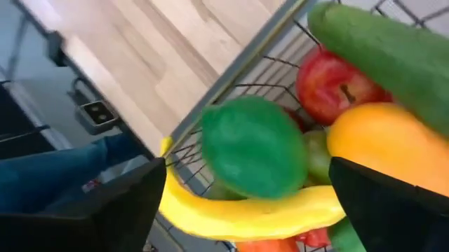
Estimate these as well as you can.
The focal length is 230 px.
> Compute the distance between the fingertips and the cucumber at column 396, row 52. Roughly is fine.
4 inches
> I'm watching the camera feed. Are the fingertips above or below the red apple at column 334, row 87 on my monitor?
below
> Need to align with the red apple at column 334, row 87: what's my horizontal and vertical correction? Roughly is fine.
3 inches to the right, 1 inch up
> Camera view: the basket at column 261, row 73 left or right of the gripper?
right
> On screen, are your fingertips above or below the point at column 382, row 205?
above
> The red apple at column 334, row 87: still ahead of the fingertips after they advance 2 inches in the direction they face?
yes
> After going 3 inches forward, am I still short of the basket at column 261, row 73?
yes
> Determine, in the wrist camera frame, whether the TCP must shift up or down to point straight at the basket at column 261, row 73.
up
